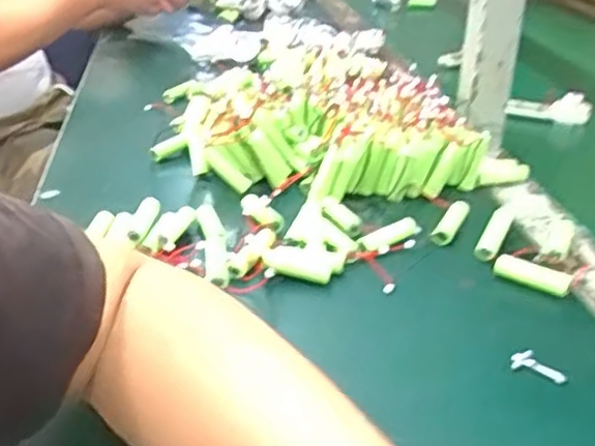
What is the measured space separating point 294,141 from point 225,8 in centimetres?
69.1

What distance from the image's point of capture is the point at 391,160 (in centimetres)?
59.2

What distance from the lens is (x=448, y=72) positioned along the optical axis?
1021mm

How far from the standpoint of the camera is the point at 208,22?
1229 millimetres

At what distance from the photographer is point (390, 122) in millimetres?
644

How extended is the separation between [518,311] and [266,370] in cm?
23.5

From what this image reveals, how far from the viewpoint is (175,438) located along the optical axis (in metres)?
0.306

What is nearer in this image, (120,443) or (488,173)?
(120,443)

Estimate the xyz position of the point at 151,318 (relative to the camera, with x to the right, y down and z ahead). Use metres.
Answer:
(-0.066, 0.043, 0.320)

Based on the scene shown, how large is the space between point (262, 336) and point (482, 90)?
0.466m

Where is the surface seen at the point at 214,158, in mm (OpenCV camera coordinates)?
(-72, -55, 609)

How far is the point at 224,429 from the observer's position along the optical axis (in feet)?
0.932

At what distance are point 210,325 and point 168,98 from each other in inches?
21.64

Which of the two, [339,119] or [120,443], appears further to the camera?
[339,119]

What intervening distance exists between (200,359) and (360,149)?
0.325 metres

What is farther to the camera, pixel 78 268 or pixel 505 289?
pixel 505 289

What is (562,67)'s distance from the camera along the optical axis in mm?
1189

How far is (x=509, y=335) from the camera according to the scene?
45.0cm

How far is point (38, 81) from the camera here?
3.490ft

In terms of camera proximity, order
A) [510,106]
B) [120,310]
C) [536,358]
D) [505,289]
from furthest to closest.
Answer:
1. [510,106]
2. [505,289]
3. [536,358]
4. [120,310]

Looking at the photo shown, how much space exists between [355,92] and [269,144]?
0.390ft

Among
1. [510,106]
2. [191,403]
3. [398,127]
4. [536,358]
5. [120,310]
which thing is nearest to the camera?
[191,403]

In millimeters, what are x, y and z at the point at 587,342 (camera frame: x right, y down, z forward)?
(177, 73, 439)
